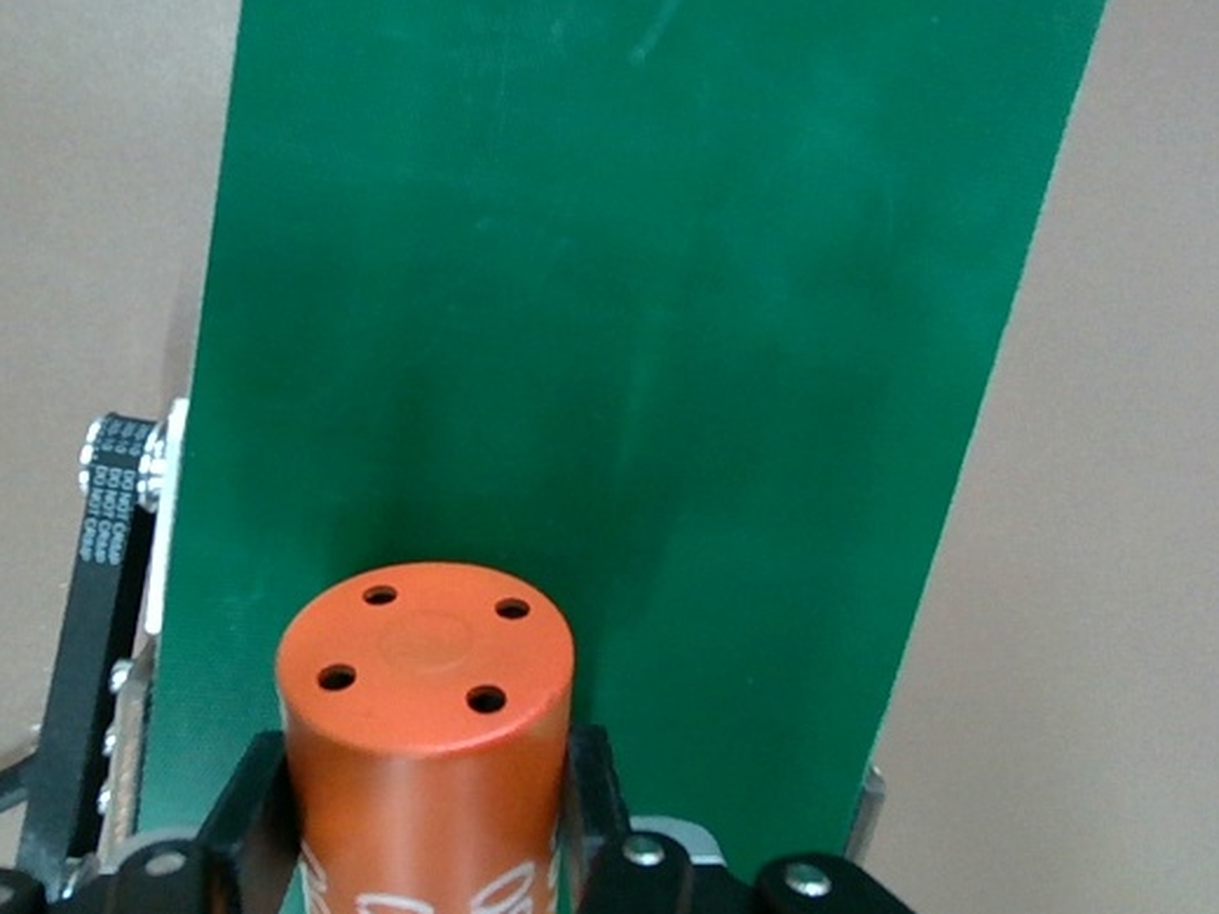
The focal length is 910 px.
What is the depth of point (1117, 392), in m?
0.252
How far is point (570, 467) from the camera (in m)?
0.171
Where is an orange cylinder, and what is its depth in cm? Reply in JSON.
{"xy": [425, 676], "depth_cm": 12.7}
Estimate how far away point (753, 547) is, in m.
0.177
